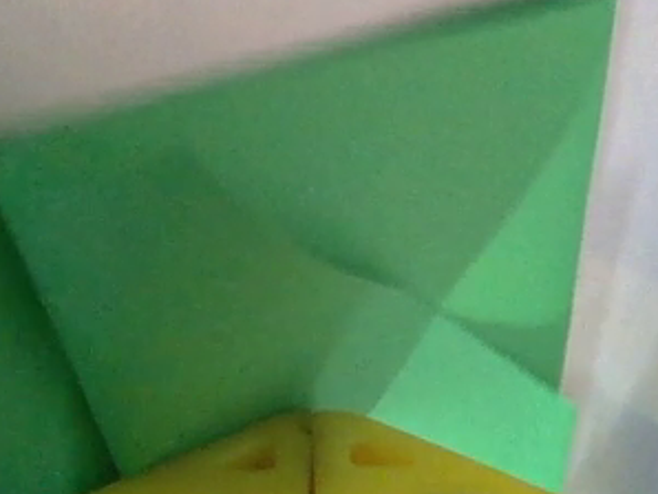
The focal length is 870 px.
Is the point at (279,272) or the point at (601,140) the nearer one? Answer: the point at (279,272)
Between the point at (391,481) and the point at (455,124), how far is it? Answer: 0.037 m
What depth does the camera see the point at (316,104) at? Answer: 0.079 m
